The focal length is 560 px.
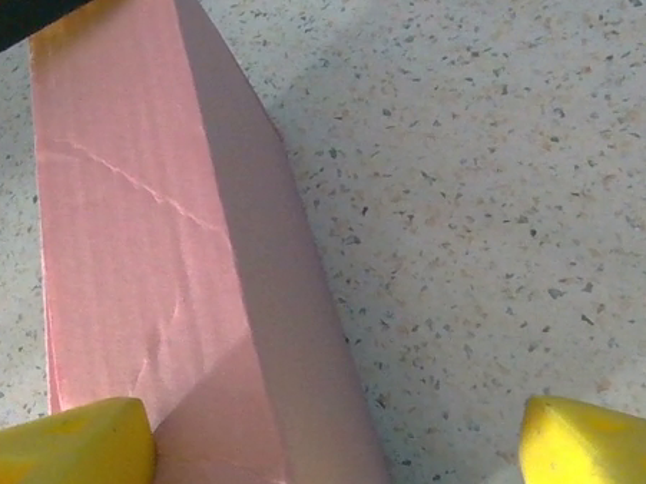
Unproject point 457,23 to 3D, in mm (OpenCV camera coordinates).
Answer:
(55, -89, 223)

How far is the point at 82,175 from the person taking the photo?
11.7 cm

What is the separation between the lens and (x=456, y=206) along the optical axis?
198mm

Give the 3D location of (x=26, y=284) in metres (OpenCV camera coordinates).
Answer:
(-0.137, 0.019, 0.258)

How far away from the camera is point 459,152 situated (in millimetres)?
204

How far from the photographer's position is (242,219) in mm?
117

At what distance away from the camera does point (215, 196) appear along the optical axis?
0.351 ft

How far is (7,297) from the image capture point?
0.26 metres

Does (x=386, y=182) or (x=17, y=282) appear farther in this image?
(x=17, y=282)

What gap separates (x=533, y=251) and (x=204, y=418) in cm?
12.9

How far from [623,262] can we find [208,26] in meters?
0.14

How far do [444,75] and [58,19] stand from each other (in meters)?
0.14

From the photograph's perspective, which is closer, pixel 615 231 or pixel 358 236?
pixel 615 231

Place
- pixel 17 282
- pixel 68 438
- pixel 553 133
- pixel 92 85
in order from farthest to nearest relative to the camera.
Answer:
pixel 17 282
pixel 553 133
pixel 92 85
pixel 68 438

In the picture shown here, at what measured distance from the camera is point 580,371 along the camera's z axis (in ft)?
0.55

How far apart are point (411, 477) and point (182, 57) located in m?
0.14

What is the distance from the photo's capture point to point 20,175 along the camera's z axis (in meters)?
0.29

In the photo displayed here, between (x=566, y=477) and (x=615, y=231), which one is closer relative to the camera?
(x=566, y=477)

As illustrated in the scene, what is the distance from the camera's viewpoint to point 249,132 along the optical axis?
16.2cm

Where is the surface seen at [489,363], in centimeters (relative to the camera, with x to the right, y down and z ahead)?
(5.2, 3.8, 17.7)

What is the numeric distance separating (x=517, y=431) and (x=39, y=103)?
6.18 inches

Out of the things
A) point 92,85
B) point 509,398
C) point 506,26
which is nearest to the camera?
point 92,85

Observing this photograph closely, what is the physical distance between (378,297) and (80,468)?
0.13 meters
